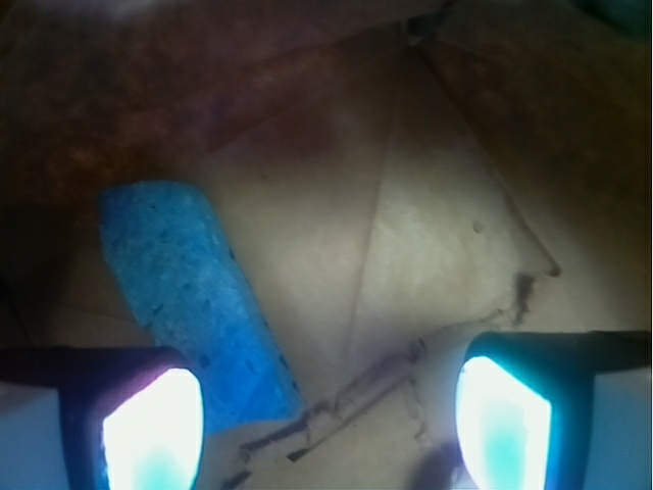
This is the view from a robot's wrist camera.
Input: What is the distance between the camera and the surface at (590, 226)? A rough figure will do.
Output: Approx. 105 mm.
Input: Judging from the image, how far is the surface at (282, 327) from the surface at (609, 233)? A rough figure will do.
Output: Approx. 111 mm.
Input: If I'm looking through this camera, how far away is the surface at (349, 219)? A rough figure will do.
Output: Approx. 104 mm.
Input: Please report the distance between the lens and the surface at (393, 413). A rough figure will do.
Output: Approx. 102 mm.
